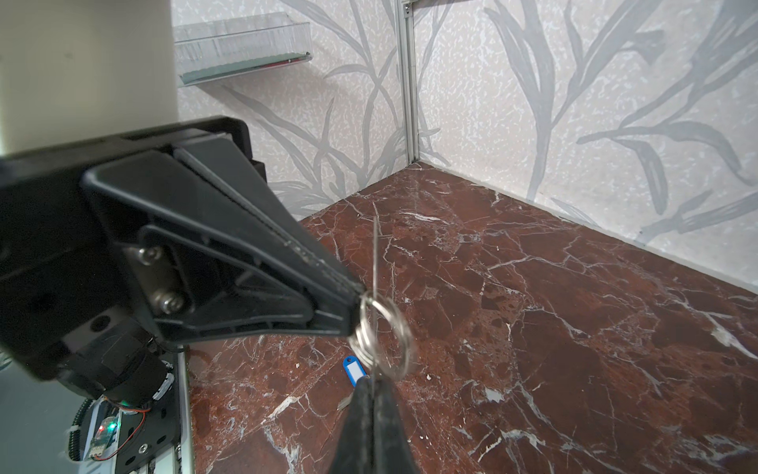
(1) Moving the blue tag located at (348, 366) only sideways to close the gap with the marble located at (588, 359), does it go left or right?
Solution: right
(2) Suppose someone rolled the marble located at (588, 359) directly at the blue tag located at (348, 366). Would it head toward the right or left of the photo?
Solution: left
